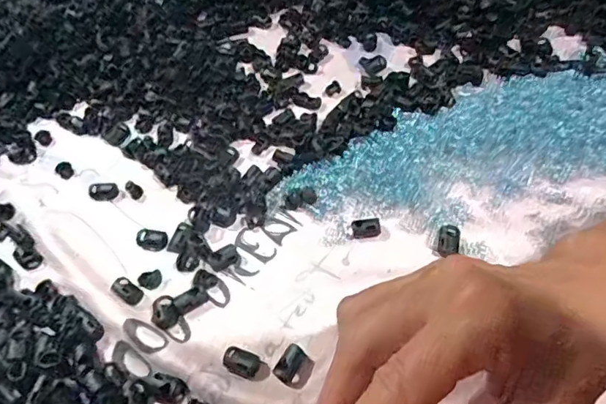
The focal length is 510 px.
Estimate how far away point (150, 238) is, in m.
0.360
